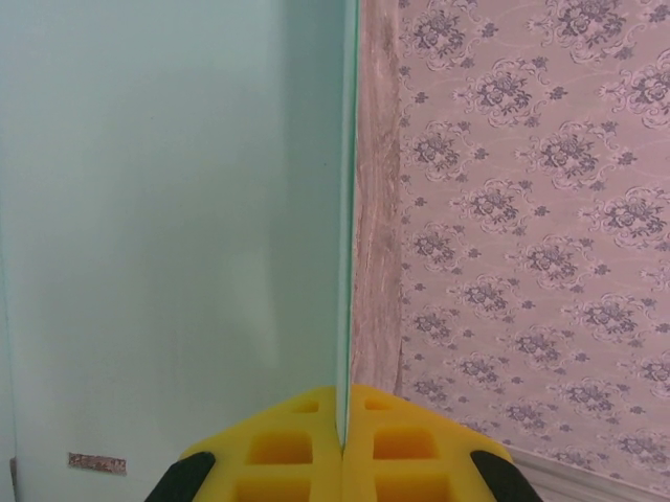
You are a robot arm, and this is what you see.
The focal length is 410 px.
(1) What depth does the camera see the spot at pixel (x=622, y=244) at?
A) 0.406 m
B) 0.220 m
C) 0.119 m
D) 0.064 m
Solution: A
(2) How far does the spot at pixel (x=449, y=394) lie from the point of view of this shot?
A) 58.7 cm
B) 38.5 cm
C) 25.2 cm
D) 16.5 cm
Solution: A
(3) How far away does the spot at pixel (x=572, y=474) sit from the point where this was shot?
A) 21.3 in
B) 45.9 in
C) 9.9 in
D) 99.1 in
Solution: A
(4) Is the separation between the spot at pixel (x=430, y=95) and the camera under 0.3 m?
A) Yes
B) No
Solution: B
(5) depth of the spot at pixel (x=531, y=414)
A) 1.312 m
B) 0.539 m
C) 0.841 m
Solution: B
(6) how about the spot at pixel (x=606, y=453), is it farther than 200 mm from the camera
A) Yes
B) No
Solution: A
